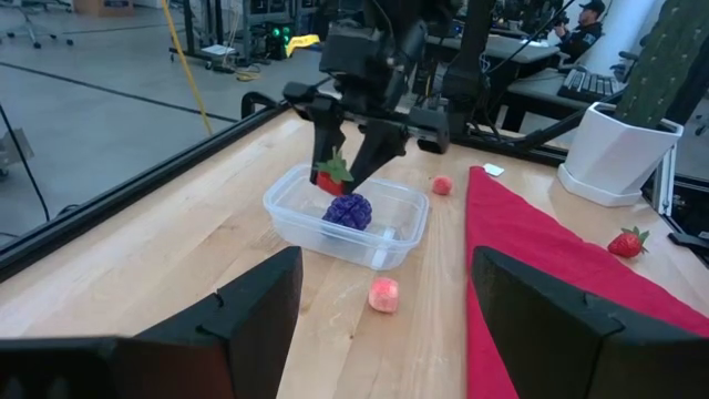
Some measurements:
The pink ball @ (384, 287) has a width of 1.1 inches.
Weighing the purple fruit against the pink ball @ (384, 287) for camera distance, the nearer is the pink ball.
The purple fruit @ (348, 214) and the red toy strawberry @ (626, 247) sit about 14.7 inches from each other.
